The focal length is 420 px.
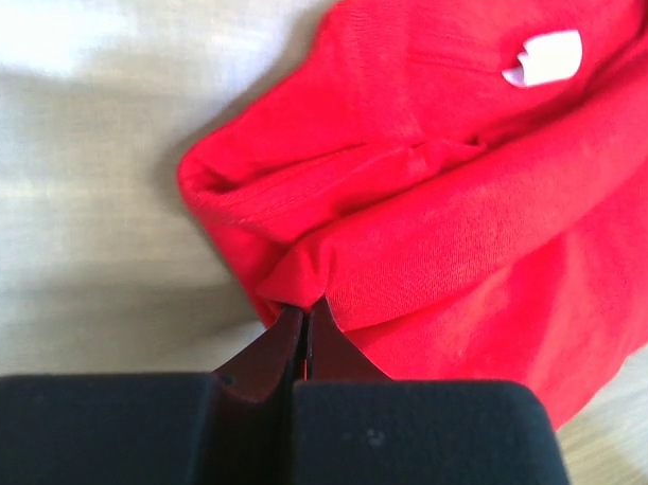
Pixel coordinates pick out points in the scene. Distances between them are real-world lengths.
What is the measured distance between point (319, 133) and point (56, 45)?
2.94 inches

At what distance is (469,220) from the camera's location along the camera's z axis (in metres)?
0.154

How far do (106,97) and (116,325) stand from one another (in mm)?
69

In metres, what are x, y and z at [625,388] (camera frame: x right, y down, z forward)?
(0.229, 0.111, 0.309)

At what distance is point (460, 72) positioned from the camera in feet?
0.503

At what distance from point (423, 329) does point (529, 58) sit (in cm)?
11.5

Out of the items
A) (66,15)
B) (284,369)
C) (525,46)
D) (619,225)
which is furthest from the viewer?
(619,225)

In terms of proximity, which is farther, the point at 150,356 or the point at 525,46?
the point at 525,46

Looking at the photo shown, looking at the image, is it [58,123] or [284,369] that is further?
[58,123]

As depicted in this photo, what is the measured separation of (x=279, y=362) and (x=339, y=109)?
87mm

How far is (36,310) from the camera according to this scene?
120 millimetres

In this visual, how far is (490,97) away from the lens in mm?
162

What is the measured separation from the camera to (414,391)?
0.032 meters

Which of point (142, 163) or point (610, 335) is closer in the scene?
point (142, 163)

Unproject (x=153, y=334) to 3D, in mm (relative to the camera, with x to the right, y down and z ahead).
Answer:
(-57, 30, 137)

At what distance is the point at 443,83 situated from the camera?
152 millimetres

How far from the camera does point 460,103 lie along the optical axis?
15.7cm

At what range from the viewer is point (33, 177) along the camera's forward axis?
111mm

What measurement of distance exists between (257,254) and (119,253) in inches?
1.65

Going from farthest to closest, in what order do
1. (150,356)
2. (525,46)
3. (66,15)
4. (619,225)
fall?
(619,225), (525,46), (150,356), (66,15)

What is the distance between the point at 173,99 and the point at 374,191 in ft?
0.235

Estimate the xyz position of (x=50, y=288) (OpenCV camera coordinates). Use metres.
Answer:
(-0.080, 0.013, 0.120)

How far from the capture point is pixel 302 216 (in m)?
0.137
